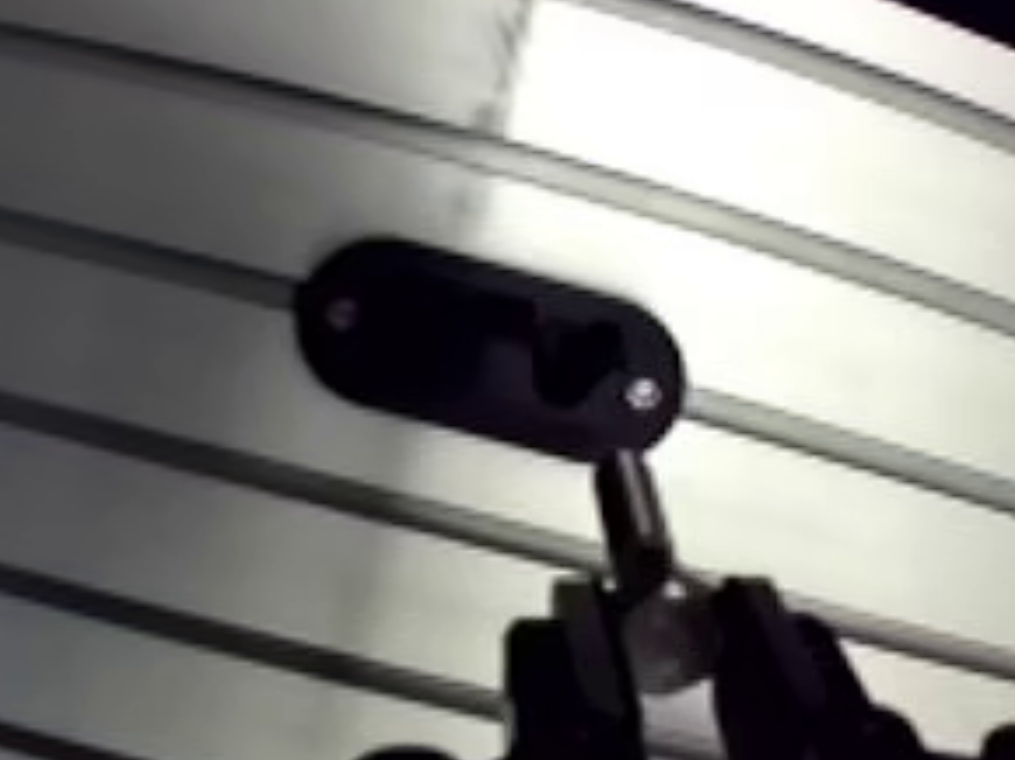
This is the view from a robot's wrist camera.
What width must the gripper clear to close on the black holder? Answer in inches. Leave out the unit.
1.8
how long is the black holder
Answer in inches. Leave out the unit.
4.2
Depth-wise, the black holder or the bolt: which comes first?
bolt
